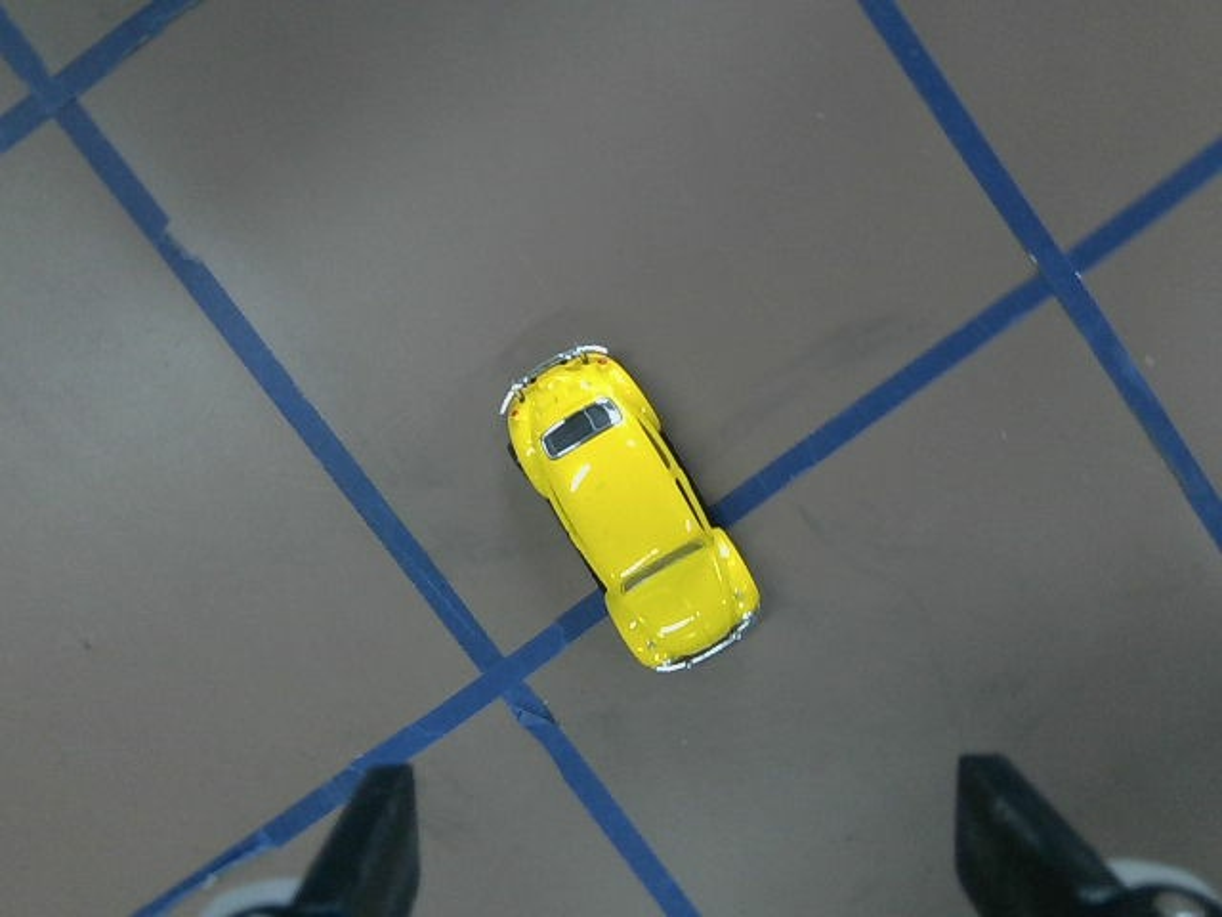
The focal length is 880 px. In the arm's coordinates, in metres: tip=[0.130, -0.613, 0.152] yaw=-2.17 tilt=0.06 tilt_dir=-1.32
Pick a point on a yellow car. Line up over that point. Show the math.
Yellow car: at (587, 440)
Where the gripper would land: (637, 620)
Gap right in the picture ≈ -0.015 m
Gap up in the picture ≈ 0.060 m
Picture right, in the arm's axes = (cos(yaw), sin(yaw)) = (cos(-2.17), sin(-2.17)) = (-0.564, -0.826)
Picture up, in the arm's axes = (-sin(yaw), cos(yaw)) = (0.826, -0.564)
Move = gap right × picture right + gap up × picture up = -0.015 × (-0.564, -0.826) + 0.060 × (0.826, -0.564) = (0.058, -0.021) m
Target = tip + move = (0.130, -0.613) + (0.058, -0.021) = (0.188, -0.634) m
Distance to move = √(0.058² + (-0.021)²) = 0.062 m
Already lined up (within 0.02 m)? 0.062 ≥ 0.02, so no
